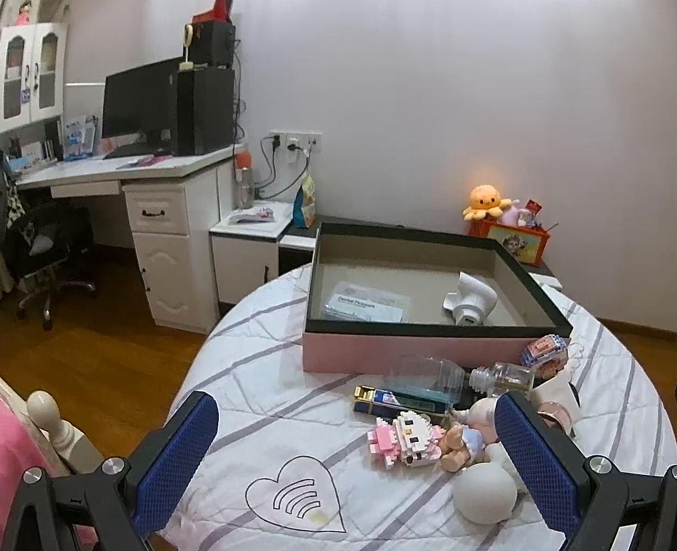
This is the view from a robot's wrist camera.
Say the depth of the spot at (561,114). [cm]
Around 115.4 cm.

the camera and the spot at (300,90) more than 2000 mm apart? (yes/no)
no

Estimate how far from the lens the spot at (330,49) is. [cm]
121.9 cm or so.

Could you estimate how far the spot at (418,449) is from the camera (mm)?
205 mm or so.

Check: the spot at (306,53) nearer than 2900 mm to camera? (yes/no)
yes

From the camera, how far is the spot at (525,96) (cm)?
Estimated at 116.2 cm.

